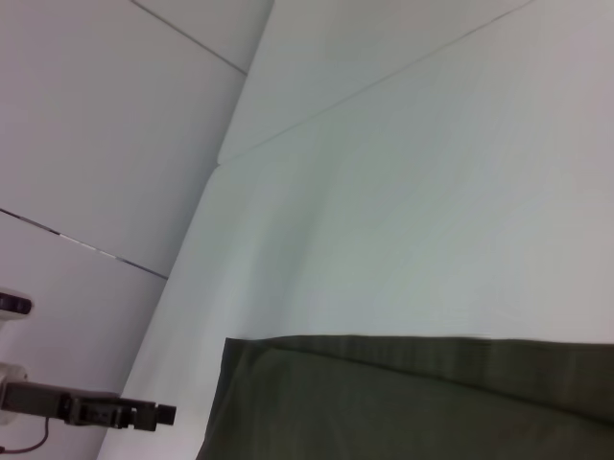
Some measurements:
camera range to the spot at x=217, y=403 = 0.577 m
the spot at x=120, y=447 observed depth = 0.798 m
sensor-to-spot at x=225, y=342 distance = 0.631 m
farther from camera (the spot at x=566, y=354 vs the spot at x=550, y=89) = the spot at x=550, y=89
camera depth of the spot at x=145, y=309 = 0.994 m
